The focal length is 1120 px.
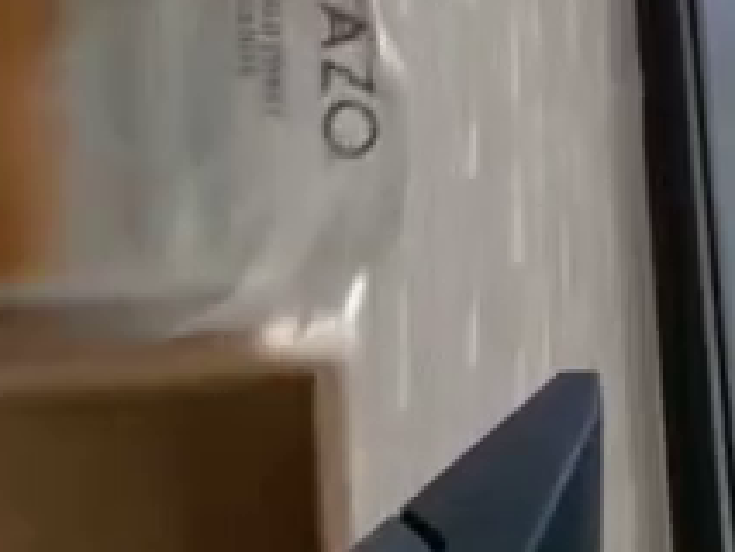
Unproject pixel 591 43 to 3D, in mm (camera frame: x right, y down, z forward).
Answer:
(80, -83, 393)

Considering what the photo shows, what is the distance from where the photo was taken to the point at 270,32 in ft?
0.64

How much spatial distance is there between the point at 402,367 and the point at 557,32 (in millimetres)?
142

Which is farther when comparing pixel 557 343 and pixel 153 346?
pixel 557 343

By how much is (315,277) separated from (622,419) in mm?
202

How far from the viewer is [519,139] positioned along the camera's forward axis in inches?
13.91

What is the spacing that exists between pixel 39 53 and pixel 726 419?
0.900 ft

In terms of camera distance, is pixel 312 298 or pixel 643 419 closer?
pixel 312 298

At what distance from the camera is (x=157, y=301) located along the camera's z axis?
0.19 meters

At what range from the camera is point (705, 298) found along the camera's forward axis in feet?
1.27

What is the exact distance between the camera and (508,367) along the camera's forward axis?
0.33 m

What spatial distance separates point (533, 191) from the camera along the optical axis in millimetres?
353

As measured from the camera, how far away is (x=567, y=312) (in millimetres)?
356

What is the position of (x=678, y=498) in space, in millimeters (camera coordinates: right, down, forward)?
(106, 77, 377)

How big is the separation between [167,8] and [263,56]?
0.02 metres

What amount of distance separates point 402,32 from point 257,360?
0.15 m

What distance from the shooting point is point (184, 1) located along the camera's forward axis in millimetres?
190

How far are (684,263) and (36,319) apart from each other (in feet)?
0.86

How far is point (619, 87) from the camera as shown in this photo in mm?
401

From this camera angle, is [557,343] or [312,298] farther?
[557,343]

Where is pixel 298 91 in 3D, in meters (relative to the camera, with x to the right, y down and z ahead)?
(-0.011, -0.031, 0.195)
